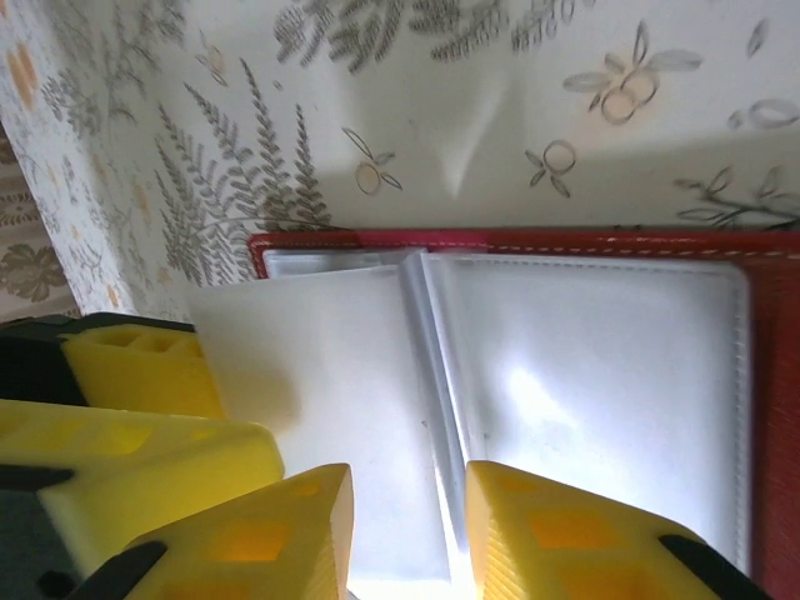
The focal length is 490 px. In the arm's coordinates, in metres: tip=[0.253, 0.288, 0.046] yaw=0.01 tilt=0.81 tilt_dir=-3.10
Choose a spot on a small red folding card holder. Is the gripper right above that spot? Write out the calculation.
Small red folding card holder: at (768, 256)
Going straight down, the gripper lands at: (501, 413)
Offset right in the image ≈ 0.038 m
Offset up in the image ≈ 0.048 m
Image right, in the arm's axes = (cos(yaw), sin(yaw)) = (cos(0.01), sin(0.01)) = (1.000, 0.010)
Image up, in the arm's axes = (-sin(yaw), cos(yaw)) = (-0.010, 1.000)
Move = offset right × image right + offset up × image up = 0.038 × (1.000, 0.010) + 0.048 × (-0.010, 1.000) = (0.038, 0.048) m
Target = tip + move = (0.253, 0.288) + (0.038, 0.048) = (0.291, 0.336) m
Length of the move = √(0.038² + 0.048²) = 0.061 m
Lined up (within 0.02 m)? 0.061 ≥ 0.02, so no
